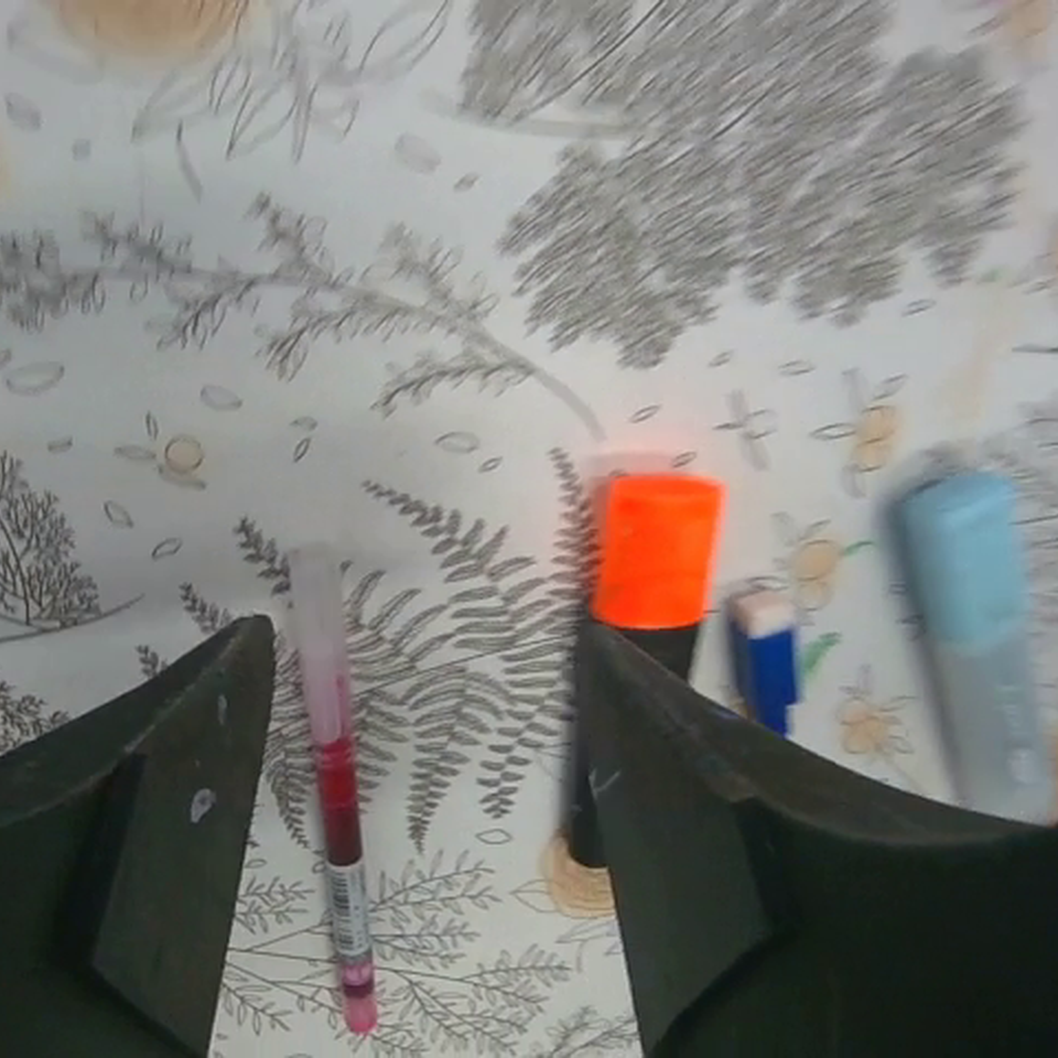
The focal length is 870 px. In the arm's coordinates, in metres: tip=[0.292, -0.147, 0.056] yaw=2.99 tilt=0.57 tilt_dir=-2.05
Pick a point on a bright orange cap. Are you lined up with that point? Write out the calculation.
Bright orange cap: at (660, 516)
Going straight down, the gripper lands at: (380, 543)
Error right in the picture ≈ 0.060 m
Error up in the picture ≈ 0.007 m
Picture right, in the arm's axes = (cos(yaw), sin(yaw)) = (cos(2.99), sin(2.99)) = (-0.989, 0.151)
Picture up, in the arm's axes = (-sin(yaw), cos(yaw)) = (-0.151, -0.989)
Move = error right × picture right + error up × picture up = 0.060 × (-0.989, 0.151) + 0.007 × (-0.151, -0.989) = (-0.060, 0.002) m
Goal = tip + move = (0.292, -0.147) + (-0.060, 0.002) = (0.232, -0.145) m
Distance to move = √((-0.060)² + 0.002²) = 0.060 m
Lined up (within 0.02 m)? 0.060 ≥ 0.02, so no
